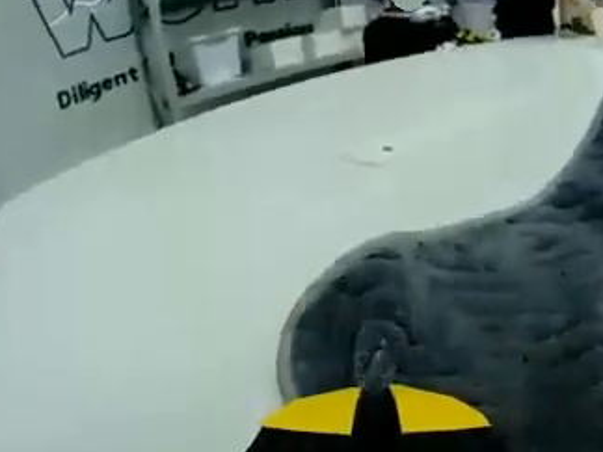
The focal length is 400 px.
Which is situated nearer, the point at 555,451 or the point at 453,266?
the point at 555,451

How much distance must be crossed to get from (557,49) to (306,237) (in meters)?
1.103

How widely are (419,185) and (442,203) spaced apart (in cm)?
3.5

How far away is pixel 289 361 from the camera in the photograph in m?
0.142

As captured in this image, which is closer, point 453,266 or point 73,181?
point 453,266

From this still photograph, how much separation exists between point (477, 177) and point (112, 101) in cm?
242.1

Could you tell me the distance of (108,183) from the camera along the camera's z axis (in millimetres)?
503

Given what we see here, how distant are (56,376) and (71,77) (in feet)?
7.892

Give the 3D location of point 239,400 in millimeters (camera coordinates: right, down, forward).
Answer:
(-26, 67, 141)

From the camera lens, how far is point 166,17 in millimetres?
2161

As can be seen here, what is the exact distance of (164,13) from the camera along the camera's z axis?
7.048ft

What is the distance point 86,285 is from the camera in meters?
0.253

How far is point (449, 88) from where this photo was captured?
546mm

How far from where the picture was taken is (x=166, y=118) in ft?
7.547

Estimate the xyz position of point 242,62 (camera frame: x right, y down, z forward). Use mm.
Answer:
(-419, -1070, 2446)

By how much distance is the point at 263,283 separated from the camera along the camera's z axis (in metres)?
0.207

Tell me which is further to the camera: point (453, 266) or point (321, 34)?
point (321, 34)

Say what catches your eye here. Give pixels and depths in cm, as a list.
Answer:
- white counter (125,309): 21.5 cm
